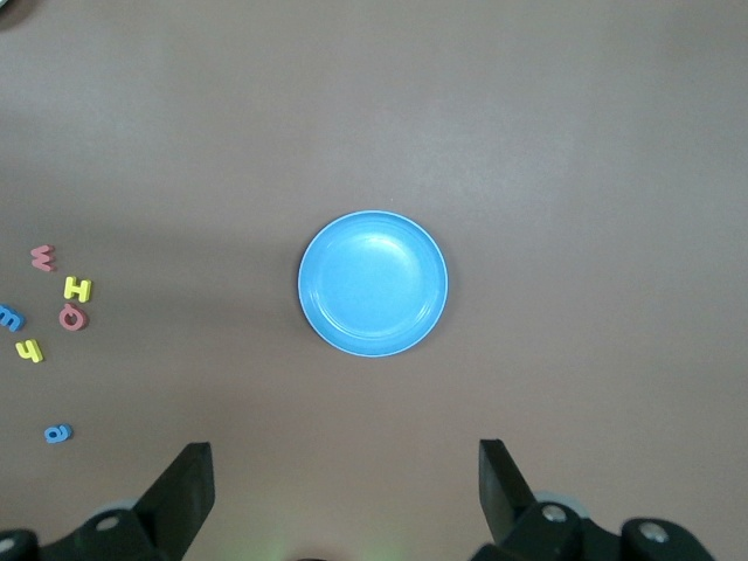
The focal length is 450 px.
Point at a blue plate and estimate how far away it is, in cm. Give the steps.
Pixel: (372, 271)
Opposite edges: (298, 283), (447, 283)
Apparent size = 447 − 298 = 149 px
Real size ≈ 19.7 cm
Distance from the camera = focal length × real size ÷ apparent size = 450 × 19.7 ÷ 149 = 59.5 cm
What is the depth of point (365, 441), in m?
0.664
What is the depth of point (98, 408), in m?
0.653
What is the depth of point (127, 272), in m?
0.617
